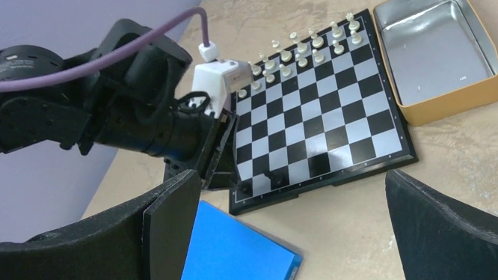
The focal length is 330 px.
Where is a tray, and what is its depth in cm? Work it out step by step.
Location: (435, 42)
Endpoints: (387, 64), (487, 33)
Apparent size = √((487 - 387)² + (64 - 33)²) = 105 px
Real size ≈ 13.1 cm
Depth = focal length · real size / apparent size = 330 · 13.1 / 105 = 41.2 cm
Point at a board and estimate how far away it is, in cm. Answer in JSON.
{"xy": [323, 135], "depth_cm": 46.4}
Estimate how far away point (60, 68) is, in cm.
27.4
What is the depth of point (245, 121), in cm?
55.8
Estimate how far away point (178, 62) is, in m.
0.294
